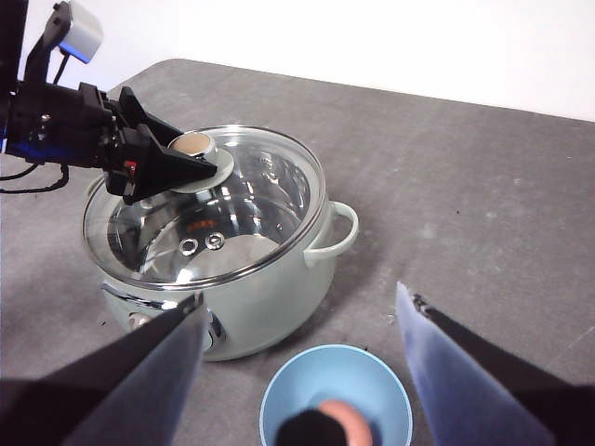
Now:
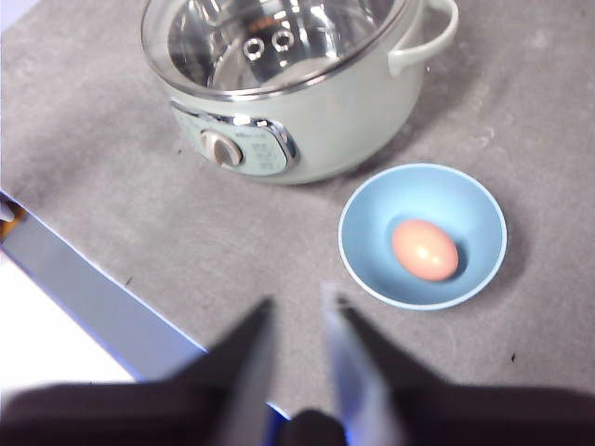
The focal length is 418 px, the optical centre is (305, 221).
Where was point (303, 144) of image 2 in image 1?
[229, 324]
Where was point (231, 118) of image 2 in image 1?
[160, 304]
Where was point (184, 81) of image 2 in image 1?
[117, 266]
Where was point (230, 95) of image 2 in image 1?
[161, 285]
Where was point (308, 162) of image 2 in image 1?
[233, 340]
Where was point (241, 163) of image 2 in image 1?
hidden
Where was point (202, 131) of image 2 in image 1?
[130, 314]
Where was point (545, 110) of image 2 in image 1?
[437, 291]
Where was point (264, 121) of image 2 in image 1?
hidden
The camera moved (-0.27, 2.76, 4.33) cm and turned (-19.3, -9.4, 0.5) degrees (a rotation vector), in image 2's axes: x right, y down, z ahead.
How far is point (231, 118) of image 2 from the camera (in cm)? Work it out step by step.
In image 1: (160, 304)
Lens distortion: small
Corrected for the turn = (160, 304) rotated by (19.3, 9.4, -0.5) degrees = (235, 162)
Shift in y = 162 - 118 = 44 px
Pixels from centre = 162 - 221 = -59 px
Depth = (focal length * move down - pixels from centre * move ahead) / shift = (418 * 2.76 - (-59) * 4.33) / 44 = (1153.68 - (-255.47)) / 44 = 1409.15 / 44 = 32.0 cm
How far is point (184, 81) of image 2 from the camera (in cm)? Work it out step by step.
In image 1: (117, 266)
Lens distortion: small
Corrected for the turn = (117, 266) rotated by (19.3, 9.4, -0.5) degrees = (192, 126)
Shift in y = 126 - 81 = 45 px
Pixels from centre = 126 - 221 = -95 px
Depth = (focal length * move down - pixels from centre * move ahead) / shift = (418 * 2.76 - (-95) * 4.33) / 45 = (1153.68 - (-411.35)) / 45 = 1565.03 / 45 = 34.8 cm
